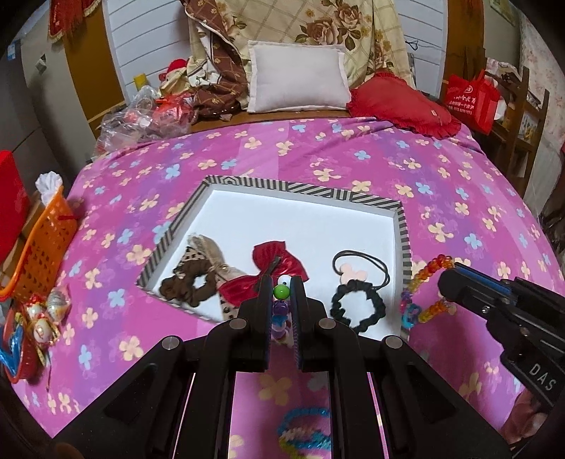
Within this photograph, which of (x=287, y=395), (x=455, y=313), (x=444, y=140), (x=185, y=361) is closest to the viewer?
(x=185, y=361)

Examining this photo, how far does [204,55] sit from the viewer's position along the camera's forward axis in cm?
65.1

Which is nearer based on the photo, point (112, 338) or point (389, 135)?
point (112, 338)

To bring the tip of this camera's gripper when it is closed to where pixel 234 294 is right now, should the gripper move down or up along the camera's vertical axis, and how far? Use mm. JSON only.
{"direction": "down", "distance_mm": 35}

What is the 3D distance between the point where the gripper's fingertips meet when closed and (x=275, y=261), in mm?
129

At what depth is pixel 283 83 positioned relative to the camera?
683 millimetres

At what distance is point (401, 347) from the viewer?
0.060 metres

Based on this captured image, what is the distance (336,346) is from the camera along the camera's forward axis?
6.6cm

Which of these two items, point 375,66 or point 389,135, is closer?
point 389,135

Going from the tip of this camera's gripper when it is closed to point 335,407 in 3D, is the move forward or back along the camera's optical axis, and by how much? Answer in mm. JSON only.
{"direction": "back", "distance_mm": 84}

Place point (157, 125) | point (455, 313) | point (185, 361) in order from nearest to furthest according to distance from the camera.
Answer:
1. point (185, 361)
2. point (455, 313)
3. point (157, 125)

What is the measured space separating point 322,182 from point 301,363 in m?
0.353

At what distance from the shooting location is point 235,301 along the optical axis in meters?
0.225

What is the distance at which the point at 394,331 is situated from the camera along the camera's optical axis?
0.203 meters

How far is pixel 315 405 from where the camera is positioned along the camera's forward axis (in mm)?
169

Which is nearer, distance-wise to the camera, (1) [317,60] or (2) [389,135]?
(2) [389,135]

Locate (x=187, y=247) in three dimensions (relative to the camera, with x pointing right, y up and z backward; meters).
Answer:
(-0.133, -0.023, -0.296)

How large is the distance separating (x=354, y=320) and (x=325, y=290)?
5.2 centimetres

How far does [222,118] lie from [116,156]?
41.6 cm

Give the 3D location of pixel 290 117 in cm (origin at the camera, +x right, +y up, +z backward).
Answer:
(3.7, 39.6, -68.5)

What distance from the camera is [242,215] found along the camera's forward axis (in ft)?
1.121

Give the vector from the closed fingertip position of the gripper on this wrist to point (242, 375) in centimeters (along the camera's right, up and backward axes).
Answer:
(-4.0, -12.1, -6.5)

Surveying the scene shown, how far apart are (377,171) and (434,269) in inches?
12.95

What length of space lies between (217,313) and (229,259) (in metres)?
0.078

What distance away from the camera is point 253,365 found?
0.068 m

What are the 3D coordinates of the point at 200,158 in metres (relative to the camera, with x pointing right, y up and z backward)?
(-0.186, 0.173, -0.469)

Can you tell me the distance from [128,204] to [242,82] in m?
0.624
